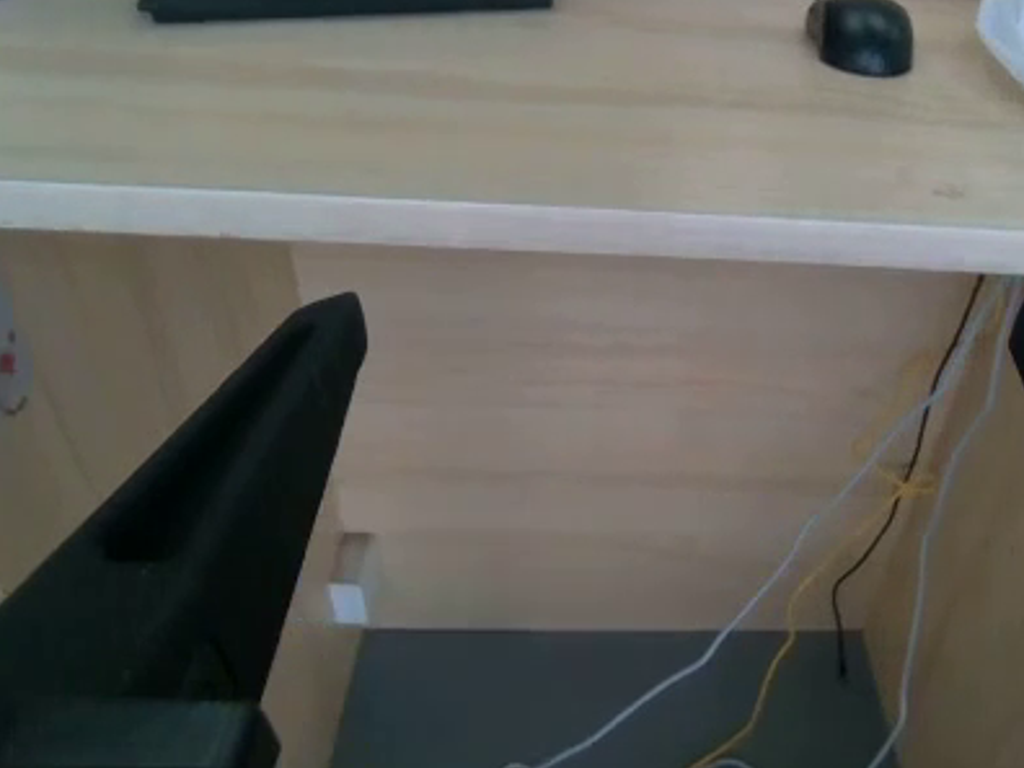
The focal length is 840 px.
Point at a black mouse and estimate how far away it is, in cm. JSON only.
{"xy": [859, 29], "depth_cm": 44.9}
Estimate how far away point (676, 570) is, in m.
1.19
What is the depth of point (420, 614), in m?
1.24
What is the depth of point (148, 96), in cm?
35.6
